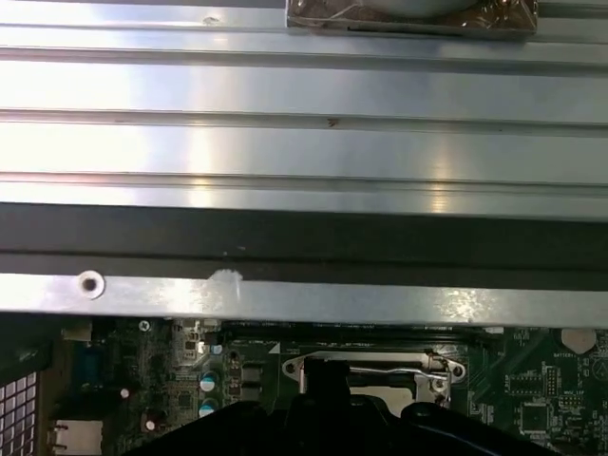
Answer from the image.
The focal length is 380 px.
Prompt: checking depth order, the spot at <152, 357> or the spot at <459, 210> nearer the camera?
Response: The spot at <152, 357>.

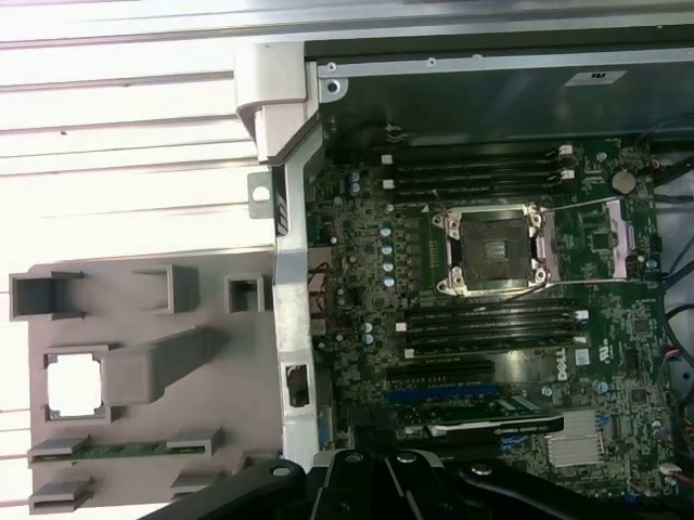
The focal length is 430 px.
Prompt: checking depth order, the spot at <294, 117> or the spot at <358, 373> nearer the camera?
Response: The spot at <294, 117>.

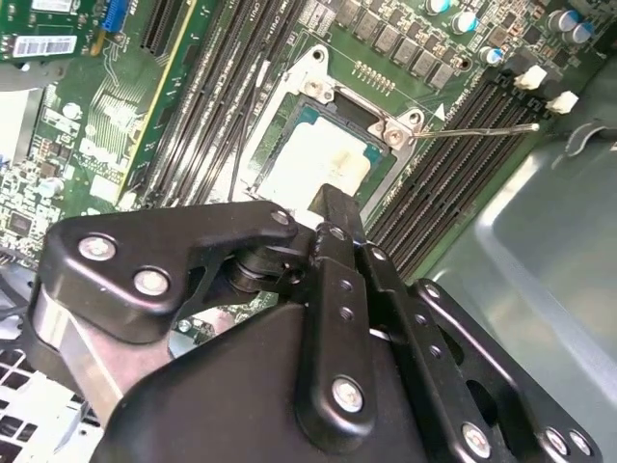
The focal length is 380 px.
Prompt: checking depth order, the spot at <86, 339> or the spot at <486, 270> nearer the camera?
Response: The spot at <86, 339>.

